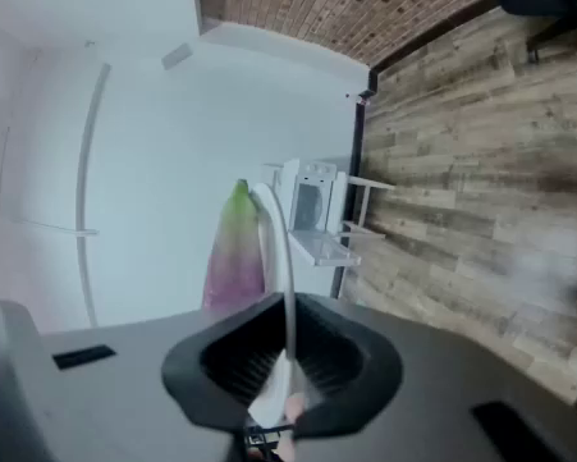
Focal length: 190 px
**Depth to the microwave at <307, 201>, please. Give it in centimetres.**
125.2 centimetres

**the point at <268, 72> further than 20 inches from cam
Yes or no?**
yes

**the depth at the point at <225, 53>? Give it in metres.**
0.932 metres

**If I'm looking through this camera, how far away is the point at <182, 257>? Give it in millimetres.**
1272 millimetres

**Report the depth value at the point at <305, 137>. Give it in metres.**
1.323 metres

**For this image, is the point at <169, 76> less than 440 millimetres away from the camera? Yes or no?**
no

